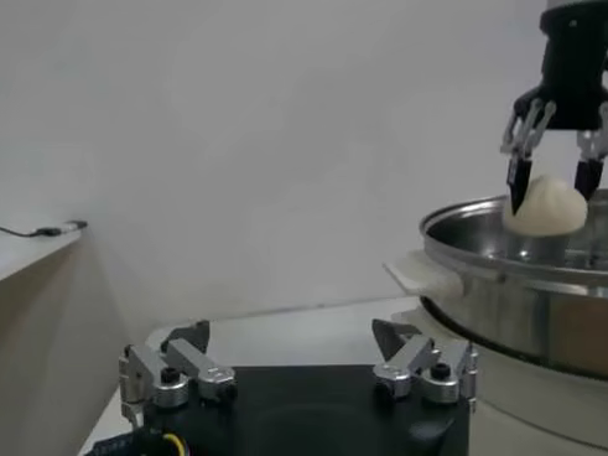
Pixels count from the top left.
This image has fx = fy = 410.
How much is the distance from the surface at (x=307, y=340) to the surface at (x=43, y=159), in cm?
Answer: 55.0 centimeters.
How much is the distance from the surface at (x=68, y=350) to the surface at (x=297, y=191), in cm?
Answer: 54.0 centimeters.
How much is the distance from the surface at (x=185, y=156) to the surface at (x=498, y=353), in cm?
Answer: 56.5 centimeters.
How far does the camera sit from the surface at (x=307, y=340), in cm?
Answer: 66.6 centimeters.
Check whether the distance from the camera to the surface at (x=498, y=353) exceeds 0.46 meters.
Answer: No.
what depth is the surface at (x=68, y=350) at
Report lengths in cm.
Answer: 75.3 centimeters.
